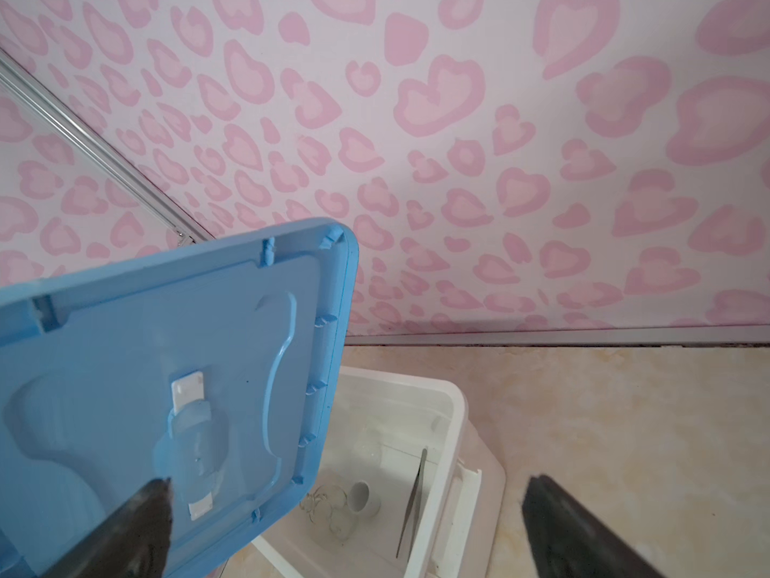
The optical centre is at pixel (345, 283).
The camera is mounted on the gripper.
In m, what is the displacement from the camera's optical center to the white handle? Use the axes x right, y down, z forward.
(0.108, 0.181, 0.336)
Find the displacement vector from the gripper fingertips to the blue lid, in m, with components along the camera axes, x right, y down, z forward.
(-0.147, -0.004, 0.069)
